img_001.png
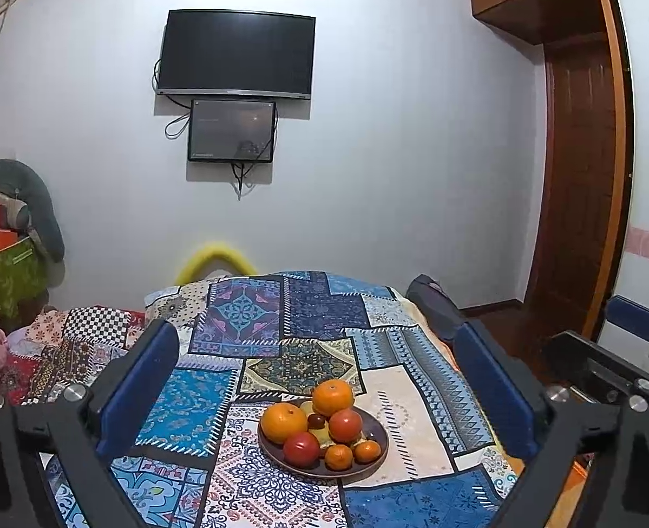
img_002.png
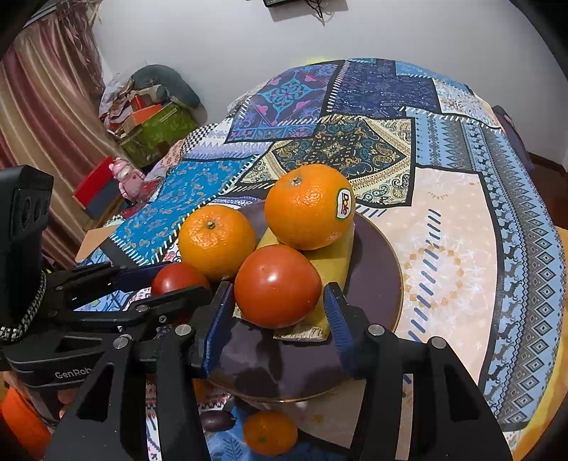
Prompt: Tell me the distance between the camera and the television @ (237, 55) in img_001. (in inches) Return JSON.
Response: {"value_in": 49}

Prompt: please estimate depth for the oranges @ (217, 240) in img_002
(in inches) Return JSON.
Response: {"value_in": 6}

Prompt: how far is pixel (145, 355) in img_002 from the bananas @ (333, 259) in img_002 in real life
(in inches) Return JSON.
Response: {"value_in": 5}

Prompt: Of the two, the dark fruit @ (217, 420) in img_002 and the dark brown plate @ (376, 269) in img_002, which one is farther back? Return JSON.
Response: {"value": "dark brown plate"}

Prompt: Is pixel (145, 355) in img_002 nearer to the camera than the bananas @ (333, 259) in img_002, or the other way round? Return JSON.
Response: {"value": "pixel (145, 355) in img_002"}

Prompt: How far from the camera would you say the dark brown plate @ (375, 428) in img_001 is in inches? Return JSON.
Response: {"value_in": 19}

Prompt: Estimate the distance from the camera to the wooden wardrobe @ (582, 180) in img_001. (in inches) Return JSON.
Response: {"value_in": 64}

